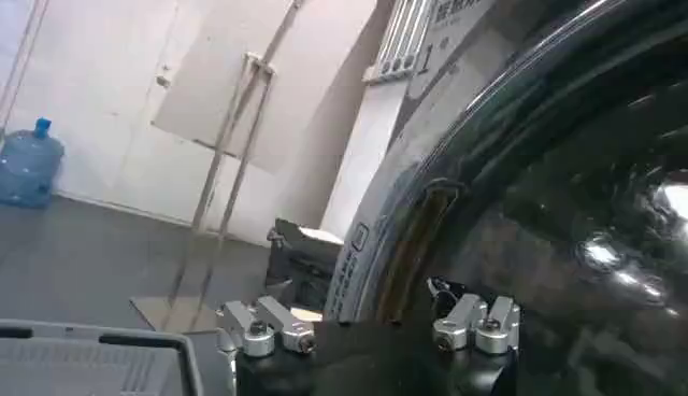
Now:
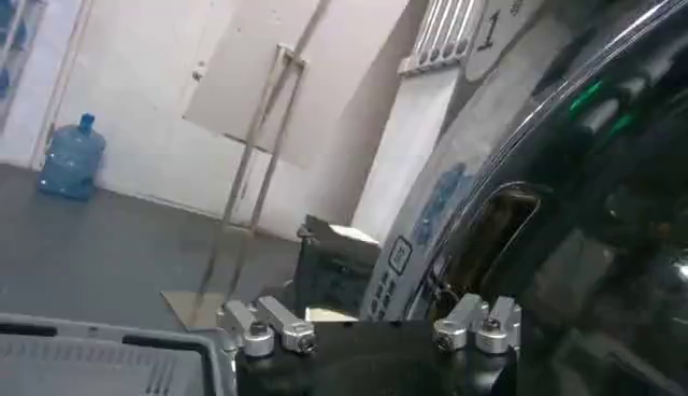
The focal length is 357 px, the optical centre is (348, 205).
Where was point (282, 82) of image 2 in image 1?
[250, 89]
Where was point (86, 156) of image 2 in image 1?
[42, 163]
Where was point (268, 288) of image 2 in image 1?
[240, 292]
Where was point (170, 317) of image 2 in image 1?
[140, 321]
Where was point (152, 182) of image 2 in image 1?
[114, 189]
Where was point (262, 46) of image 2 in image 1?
[231, 55]
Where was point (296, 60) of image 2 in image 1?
[264, 69]
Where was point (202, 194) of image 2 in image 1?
[168, 200]
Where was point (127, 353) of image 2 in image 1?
[104, 353]
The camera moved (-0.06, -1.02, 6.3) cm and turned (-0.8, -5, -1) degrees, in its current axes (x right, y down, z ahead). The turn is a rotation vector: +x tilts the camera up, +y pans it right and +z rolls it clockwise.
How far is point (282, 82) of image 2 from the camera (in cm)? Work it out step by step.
Match in image 1: (250, 89)
Lens distortion: small
With the camera's turn undone = (250, 89) rotated by (0.8, 5, 1) degrees = (284, 84)
Shift in x = 284 - 282 = 2 px, too small to triangulate
Estimated depth: about 132.1 cm
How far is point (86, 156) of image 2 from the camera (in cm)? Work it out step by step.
Match in image 1: (42, 163)
Lens distortion: small
With the camera's turn undone = (42, 163) rotated by (0.8, 5, 1) degrees = (93, 156)
Shift in x = 93 - 86 = 7 px, too small to triangulate
Estimated depth: about 229.4 cm
